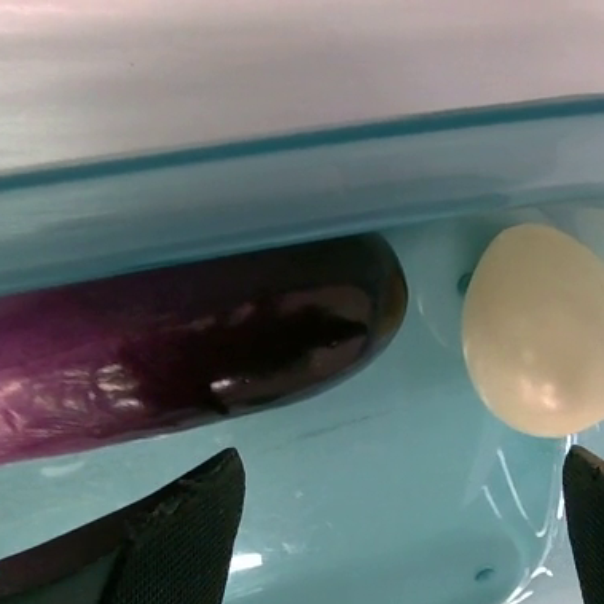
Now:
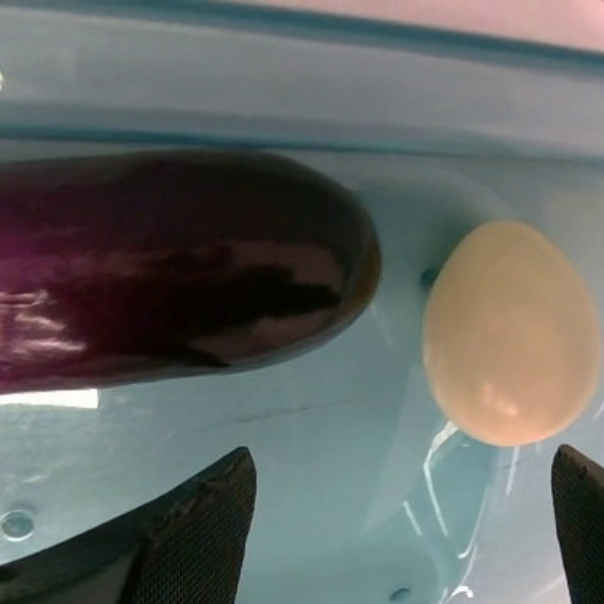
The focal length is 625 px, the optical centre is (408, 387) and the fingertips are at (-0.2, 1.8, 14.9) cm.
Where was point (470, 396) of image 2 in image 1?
[511, 394]
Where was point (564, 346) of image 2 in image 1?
[596, 338]
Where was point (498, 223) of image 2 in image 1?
[518, 226]
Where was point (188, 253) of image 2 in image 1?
[225, 314]
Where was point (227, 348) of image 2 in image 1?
[275, 386]
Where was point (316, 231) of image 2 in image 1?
[338, 273]
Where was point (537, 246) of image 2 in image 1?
[557, 244]
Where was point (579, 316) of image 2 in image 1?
out of view
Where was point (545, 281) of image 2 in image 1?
[567, 278]
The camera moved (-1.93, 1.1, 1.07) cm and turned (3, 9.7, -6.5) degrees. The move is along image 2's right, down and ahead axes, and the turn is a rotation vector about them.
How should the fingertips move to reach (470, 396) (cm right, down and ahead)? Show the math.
Same point in image 1: (511, 394)
Lens distortion: small
With the camera's turn undone = (511, 394) rotated by (-3, -9.7, 6.5) degrees = (401, 432)
Parallax in x = 401 - 470 = -69 px
Pixels from centre = 401 - 408 = -7 px
Depth = (focal length * move right - pixels from centre * move ahead) / parallax = (625 * (-1.93) - (-7) * 1.07) / (-69) = (-1206.25 - (-7.49)) / (-69) = -1198.76 / (-69) = 17.4 cm
Right of the camera = (x - centre x) * depth / focal length = (470 - 408) * 17.4 / 625 = 1.7 cm
Down from the camera = (y - centre y) * depth / focal length = (396 - 387) * 17.4 / 625 = 0.3 cm
Offset = (right, down, depth) - fingertips = (1.7, 0.3, 17.4) - (-0.2, 1.8, 14.9) = (1.9, -1.5, 2.5) cm
Would closing now pinch that exact spot? no
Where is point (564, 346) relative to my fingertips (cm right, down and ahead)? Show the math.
Same point in image 1: (596, 338)
Lens distortion: small
With the camera's turn undone = (596, 338) rotated by (-3, -9.7, 6.5) degrees = (487, 387)
Parallax in x = 487 - 564 = -77 px
Pixels from centre = 487 - 408 = 79 px
Depth = (focal length * move right - pixels from centre * move ahead) / parallax = (625 * (-1.93) - 79 * 1.07) / (-77) = (-1206.25 - 84.53) / (-77) = -1290.78 / (-77) = 16.8 cm
Right of the camera = (x - centre x) * depth / focal length = (564 - 408) * 16.8 / 625 = 4.2 cm
Down from the camera = (y - centre y) * depth / focal length = (346 - 387) * 16.8 / 625 = -1.1 cm
Offset = (right, down, depth) - fingertips = (4.2, -1.1, 16.8) - (-0.2, 1.8, 14.9) = (4.4, -2.9, 1.9) cm
Would closing now pinch that exact spot? no
